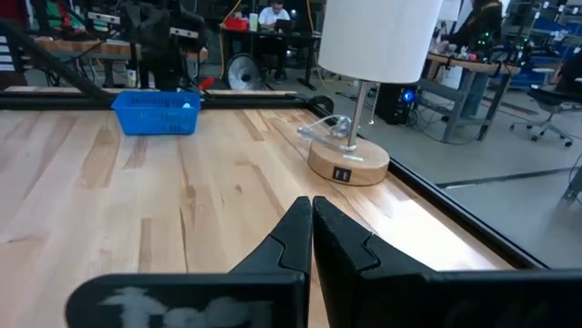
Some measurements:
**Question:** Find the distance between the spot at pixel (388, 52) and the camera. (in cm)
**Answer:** About 37.5 cm.

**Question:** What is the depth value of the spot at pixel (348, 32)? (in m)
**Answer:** About 0.386 m.

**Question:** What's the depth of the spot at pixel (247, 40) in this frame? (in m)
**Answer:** About 3.602 m.

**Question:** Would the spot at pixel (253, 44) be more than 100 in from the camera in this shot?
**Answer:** Yes.

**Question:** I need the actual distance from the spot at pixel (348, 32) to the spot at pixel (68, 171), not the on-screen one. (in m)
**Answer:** About 0.434 m.

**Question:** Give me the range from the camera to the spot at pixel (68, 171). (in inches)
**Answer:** About 16.4 in.

